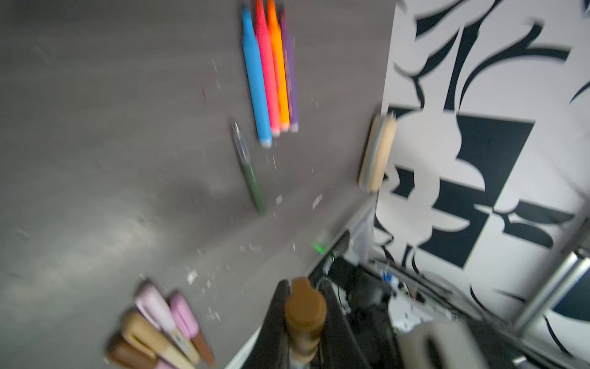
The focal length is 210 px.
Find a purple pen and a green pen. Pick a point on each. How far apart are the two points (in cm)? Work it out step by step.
Purple pen: pixel (287, 45), depth ≈ 22.6 cm
Green pen: pixel (240, 141), depth ≈ 21.9 cm
Difference across the image ≈ 11.1 cm
Depth difference = 22.6 - 21.9 = 0.7 cm
Total distance = √(difference across the image² + depth difference²) = √(11.1² + 0.7²) = 11.1 cm
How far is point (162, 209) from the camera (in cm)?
18.3
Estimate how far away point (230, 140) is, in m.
0.22
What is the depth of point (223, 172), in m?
0.22
